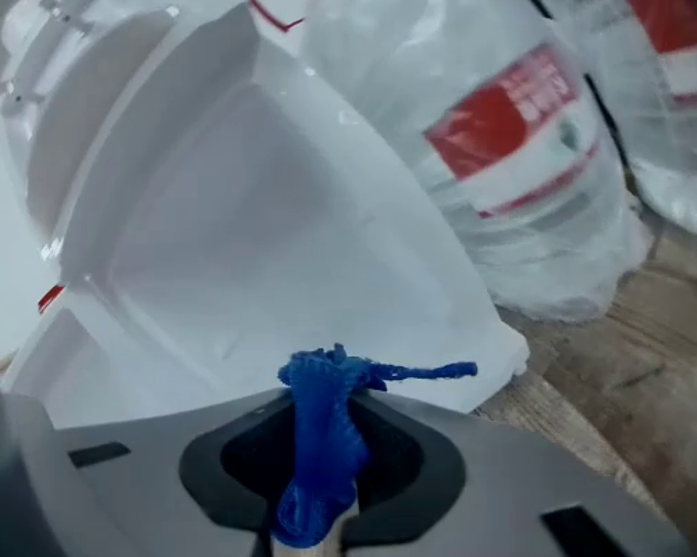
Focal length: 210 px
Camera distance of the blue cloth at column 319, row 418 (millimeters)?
Depth: 82 millimetres.
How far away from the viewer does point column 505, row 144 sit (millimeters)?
It's 130 millimetres away.
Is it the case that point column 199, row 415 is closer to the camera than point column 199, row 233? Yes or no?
yes
